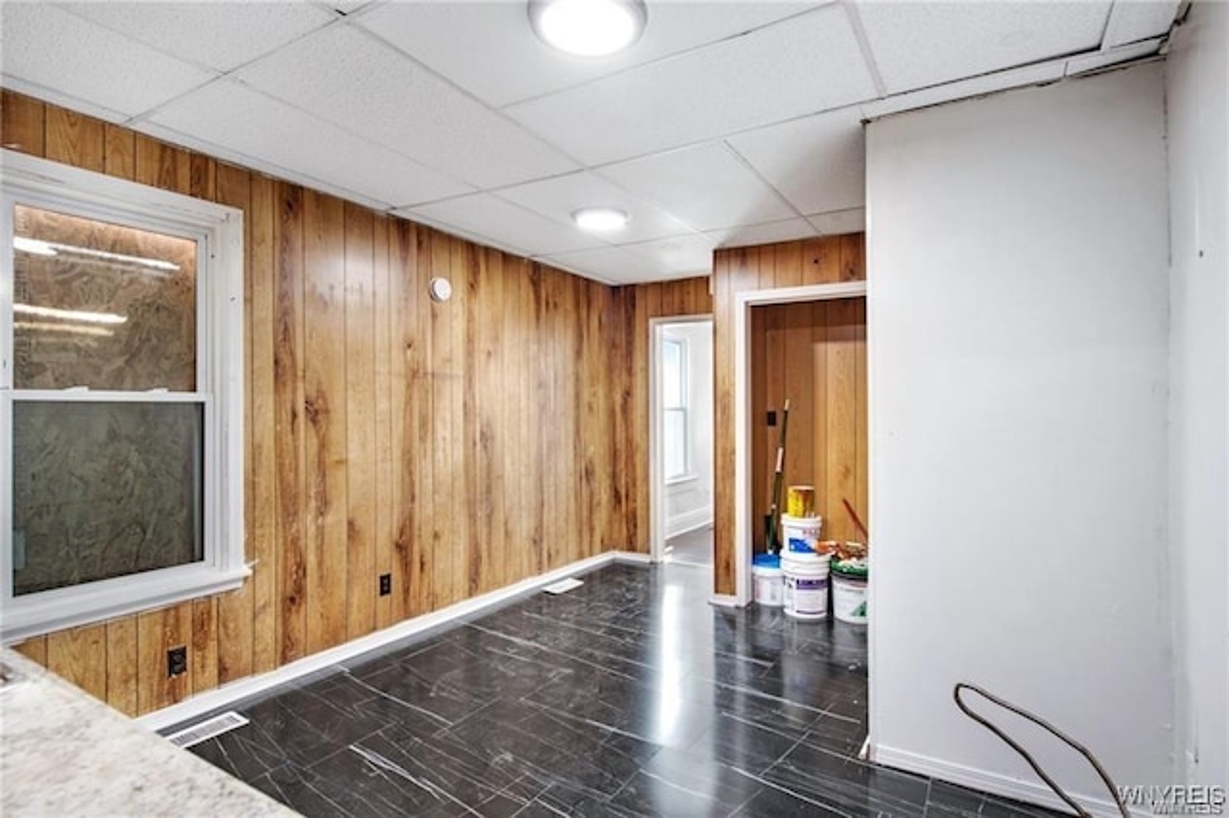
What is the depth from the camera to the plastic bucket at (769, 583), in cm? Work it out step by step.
Opposite edges: (767, 553), (767, 606)
True size across the view ≈ 36.3 cm
Size in the image = 606 - 553 = 53 px
Focal length ≈ 640 px
Depth = focal length · true size / size in the image = 640 · 36.3 / 53 = 438.3 cm
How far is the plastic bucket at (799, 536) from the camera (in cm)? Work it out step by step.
Opposite edges: (781, 534), (821, 534)
True size across the view ≈ 25.7 cm
Size in the image = 821 - 781 = 40 px
Depth = focal length · true size / size in the image = 640 · 25.7 / 40 = 411.2 cm
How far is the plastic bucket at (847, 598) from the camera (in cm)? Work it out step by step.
Opposite edges: (848, 575), (848, 623)
True size across the view ≈ 29.8 cm
Size in the image = 623 - 575 = 48 px
Depth = focal length · true size / size in the image = 640 · 29.8 / 48 = 397.3 cm
